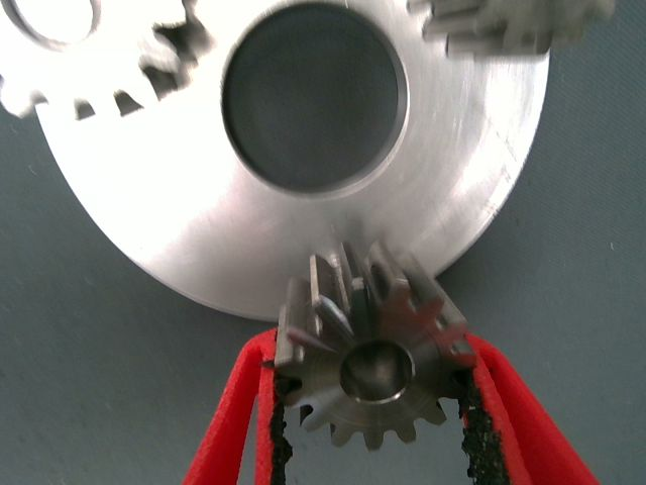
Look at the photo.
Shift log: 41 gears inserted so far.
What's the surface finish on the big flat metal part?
Smooth, shiny bare metal
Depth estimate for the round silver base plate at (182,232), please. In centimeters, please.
The camera is 11.6 centimetres from the round silver base plate at (182,232).
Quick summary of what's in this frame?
A red and black gripper holds a small metal gear over a flat silver disc with a central hole, with two more toothed metal parts near the top edge on a dark surface.
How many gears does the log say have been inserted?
The log says 41 gears have been inserted.
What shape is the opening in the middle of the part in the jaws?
Round
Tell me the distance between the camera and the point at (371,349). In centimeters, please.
Somewhere near 8.1 centimetres.
